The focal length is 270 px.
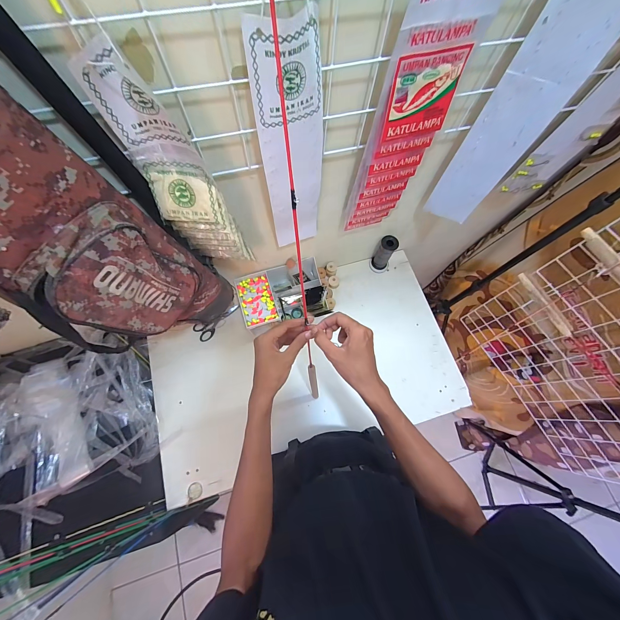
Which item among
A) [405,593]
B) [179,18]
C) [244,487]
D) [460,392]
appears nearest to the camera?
[405,593]

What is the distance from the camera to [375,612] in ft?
0.659

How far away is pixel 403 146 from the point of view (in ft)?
1.378

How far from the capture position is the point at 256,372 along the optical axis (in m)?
0.413

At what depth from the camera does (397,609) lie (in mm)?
199

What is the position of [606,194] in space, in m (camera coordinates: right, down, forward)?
(0.575, -0.224, 0.514)

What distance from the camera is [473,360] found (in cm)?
112.4

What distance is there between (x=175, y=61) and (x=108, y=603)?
5.552ft

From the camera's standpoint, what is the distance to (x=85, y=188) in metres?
0.284

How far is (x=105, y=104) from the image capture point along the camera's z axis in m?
0.276

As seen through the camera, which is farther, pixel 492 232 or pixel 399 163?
pixel 492 232

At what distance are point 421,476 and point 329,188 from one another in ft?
1.674

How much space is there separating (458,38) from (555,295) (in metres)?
0.639

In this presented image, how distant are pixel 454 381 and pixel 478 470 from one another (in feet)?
3.055

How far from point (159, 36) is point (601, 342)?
1.021 metres

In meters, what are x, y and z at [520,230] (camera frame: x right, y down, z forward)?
(0.632, -0.239, 0.794)

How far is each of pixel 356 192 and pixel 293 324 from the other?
0.936 feet

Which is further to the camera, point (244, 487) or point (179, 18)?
point (244, 487)

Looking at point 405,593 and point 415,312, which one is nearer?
point 405,593

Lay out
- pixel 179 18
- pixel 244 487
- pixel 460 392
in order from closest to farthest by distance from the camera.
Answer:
pixel 179 18, pixel 244 487, pixel 460 392

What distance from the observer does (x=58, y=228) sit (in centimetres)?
28.5

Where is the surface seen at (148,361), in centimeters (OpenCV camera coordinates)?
(-43.9, 13.9, 71.9)

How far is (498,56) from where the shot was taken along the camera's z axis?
1.190 feet
